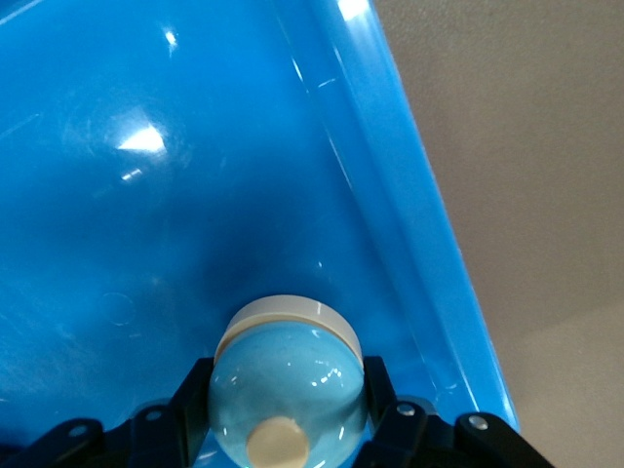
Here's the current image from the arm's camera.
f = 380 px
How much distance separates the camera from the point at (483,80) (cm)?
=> 13.1cm.
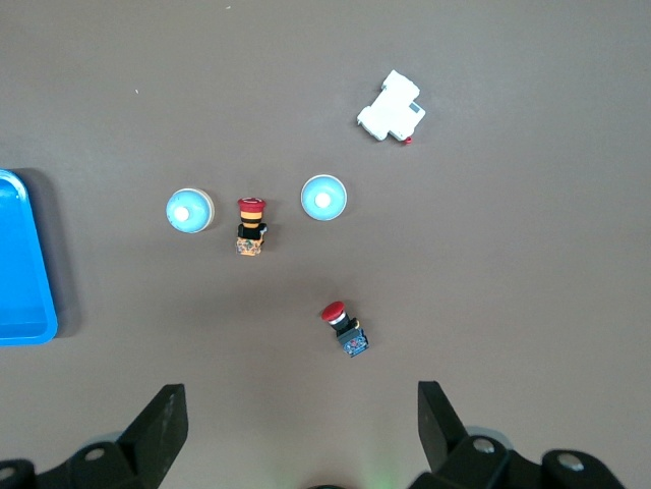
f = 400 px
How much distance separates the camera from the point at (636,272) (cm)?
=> 56.4cm.
